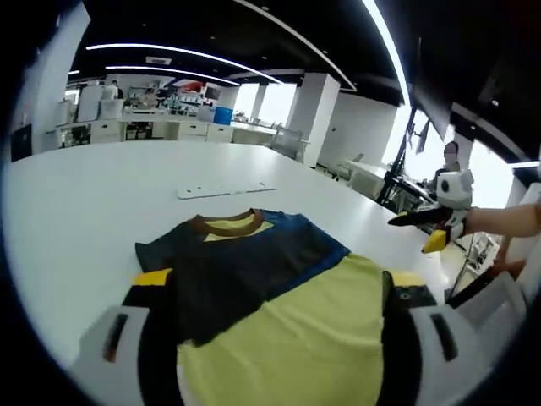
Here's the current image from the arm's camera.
**Question:** Check which of the T-shirt at pixel (279, 320) and the brown collar at pixel (224, 222) is farther from the camera.
**Answer:** Measured from the camera, the farther of the T-shirt at pixel (279, 320) and the brown collar at pixel (224, 222) is the brown collar.

**Question:** farther from camera: the thin white strip at pixel (224, 190) or the spot at pixel (150, 90)?
**Answer:** Between the thin white strip at pixel (224, 190) and the spot at pixel (150, 90), the greater distance from the camera belongs to the spot at pixel (150, 90).

**Question:** Is the spot at pixel (227, 266) nearer to the point the photo was taken from than the spot at pixel (204, 174)?
**Answer:** Yes.

**Question:** How far is the thin white strip at pixel (224, 190) from the brown collar at pixel (224, 222)?
**Answer:** The real-world distance between the thin white strip at pixel (224, 190) and the brown collar at pixel (224, 222) is approximately 14.4 cm.

**Question:** Of the spot at pixel (241, 313) and the spot at pixel (233, 265), which one is farther from the camera?
**Answer:** Of the spot at pixel (233, 265) and the spot at pixel (241, 313), the camera is farther from the spot at pixel (233, 265).

**Question:** How much distance separates the camera from the spot at pixel (358, 252)?
**Answer:** Judging by eye, the spot at pixel (358, 252) is 34.2 cm from the camera.

